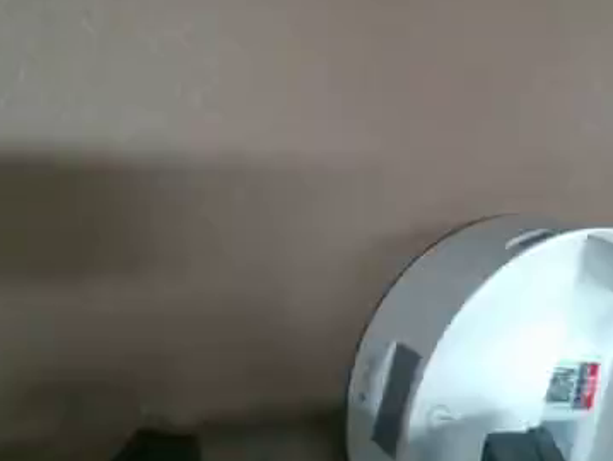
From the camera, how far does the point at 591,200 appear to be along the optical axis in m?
0.216

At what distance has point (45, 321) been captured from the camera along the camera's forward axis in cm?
16.6

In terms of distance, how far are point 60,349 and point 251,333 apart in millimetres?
47

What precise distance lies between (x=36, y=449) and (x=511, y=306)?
0.123 m

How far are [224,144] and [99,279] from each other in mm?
45

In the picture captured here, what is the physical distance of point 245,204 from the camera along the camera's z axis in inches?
7.01

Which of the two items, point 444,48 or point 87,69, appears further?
point 444,48

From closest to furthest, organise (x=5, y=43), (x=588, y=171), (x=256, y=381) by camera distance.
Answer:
(x=5, y=43) → (x=256, y=381) → (x=588, y=171)

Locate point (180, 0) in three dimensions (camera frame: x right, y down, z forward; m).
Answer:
(-0.031, -0.056, 0.167)

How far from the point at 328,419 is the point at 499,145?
0.322 feet

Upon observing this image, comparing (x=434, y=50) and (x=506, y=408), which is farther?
(x=434, y=50)

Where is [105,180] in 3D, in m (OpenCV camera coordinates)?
(-0.048, -0.012, 0.167)

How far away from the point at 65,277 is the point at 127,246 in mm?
16

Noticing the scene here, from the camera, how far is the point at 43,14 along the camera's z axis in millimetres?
158

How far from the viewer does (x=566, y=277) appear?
172 millimetres

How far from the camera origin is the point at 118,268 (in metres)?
0.170

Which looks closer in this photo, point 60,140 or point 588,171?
point 60,140

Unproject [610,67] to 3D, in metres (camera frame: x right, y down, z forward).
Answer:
(0.103, -0.055, 0.213)

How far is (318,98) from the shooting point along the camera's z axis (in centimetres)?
18.1

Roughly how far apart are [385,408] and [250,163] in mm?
74

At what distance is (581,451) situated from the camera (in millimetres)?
192

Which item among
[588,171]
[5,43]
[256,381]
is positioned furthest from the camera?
[588,171]

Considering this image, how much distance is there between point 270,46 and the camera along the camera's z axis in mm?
176
